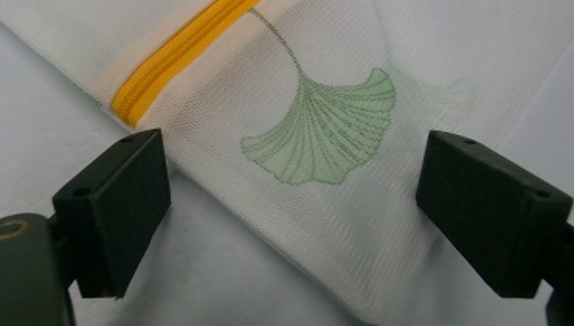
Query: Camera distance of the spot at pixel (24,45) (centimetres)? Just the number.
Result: 11.5
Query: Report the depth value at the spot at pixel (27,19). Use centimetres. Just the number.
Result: 11.8
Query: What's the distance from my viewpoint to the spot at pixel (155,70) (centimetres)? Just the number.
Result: 10.0
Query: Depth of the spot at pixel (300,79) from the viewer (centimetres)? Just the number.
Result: 10.9
